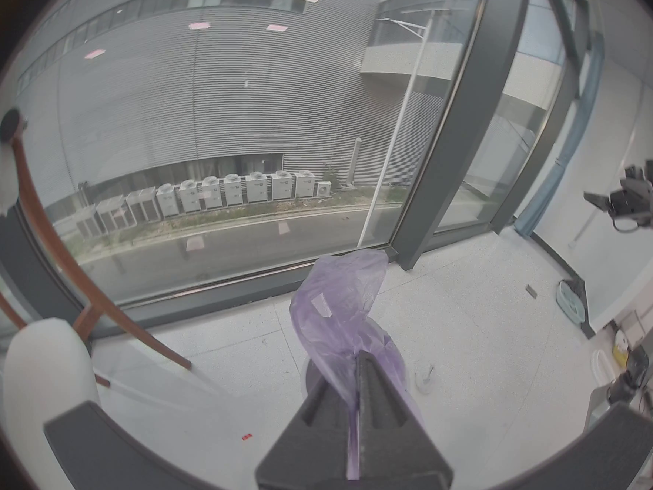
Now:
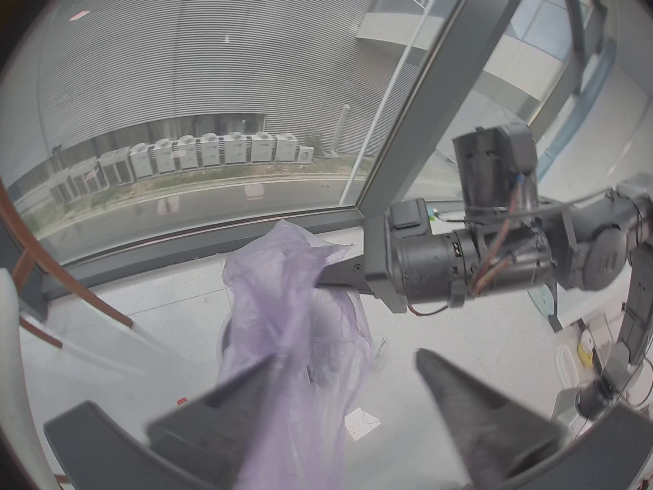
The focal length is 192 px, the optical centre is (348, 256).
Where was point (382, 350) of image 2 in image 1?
[429, 376]
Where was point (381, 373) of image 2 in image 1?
[429, 398]
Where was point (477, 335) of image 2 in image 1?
[513, 354]
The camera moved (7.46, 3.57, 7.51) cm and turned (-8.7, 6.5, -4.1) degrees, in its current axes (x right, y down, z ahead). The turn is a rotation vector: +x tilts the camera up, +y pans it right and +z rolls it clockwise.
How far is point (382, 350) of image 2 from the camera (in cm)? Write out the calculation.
Same point in image 1: (429, 376)
Lens distortion: too large to triangulate
Estimated depth: about 59.1 cm
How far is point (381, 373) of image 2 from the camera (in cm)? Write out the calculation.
Same point in image 1: (429, 398)
Lens distortion: too large to triangulate
Estimated depth: about 54.3 cm
